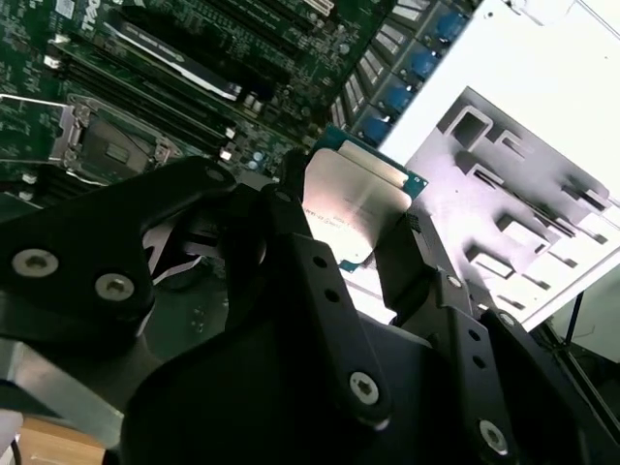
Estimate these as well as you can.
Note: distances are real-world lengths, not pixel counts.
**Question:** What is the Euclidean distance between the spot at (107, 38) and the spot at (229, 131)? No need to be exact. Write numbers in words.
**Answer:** Five inches

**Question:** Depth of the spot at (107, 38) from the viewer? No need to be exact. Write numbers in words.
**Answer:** Twelve inches

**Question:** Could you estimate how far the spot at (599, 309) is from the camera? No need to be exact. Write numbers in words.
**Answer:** Fifty-seven inches

